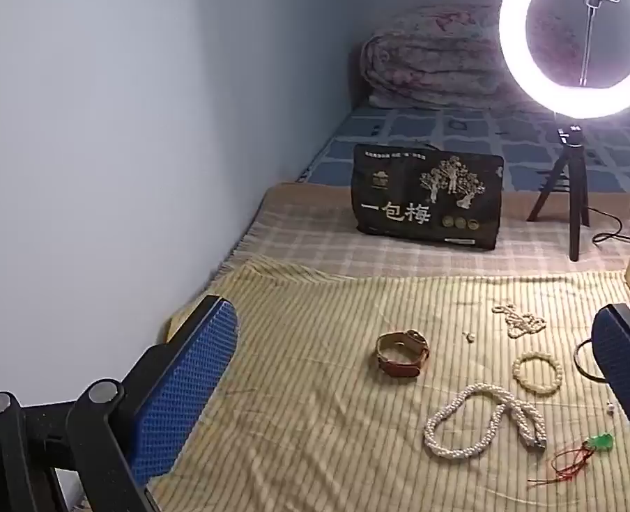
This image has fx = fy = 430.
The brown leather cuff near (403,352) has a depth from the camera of 485 mm.
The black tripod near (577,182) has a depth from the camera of 547 mm.
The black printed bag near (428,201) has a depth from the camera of 629 mm.
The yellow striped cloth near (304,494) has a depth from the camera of 359 mm.
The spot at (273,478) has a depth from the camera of 375 mm.
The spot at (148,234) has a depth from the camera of 511 mm.
